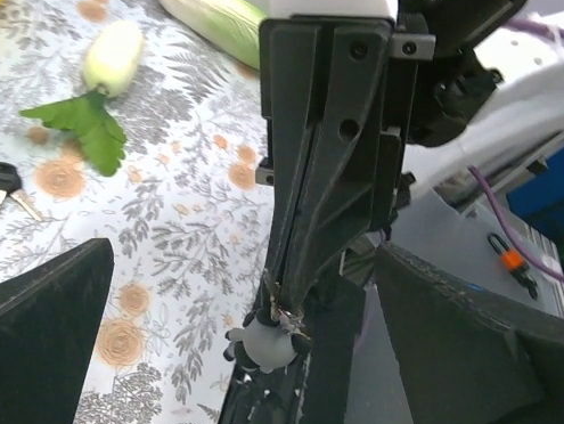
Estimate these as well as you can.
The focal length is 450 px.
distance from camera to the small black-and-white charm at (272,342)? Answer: 19.6 centimeters
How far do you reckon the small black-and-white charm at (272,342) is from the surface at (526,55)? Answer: 29.7 centimeters
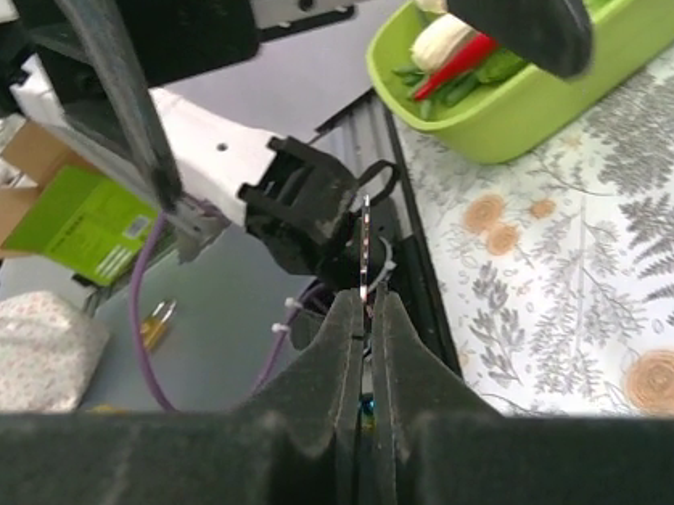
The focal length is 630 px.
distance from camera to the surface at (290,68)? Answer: 75.8 centimeters
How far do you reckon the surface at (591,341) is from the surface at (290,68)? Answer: 51.2 centimeters
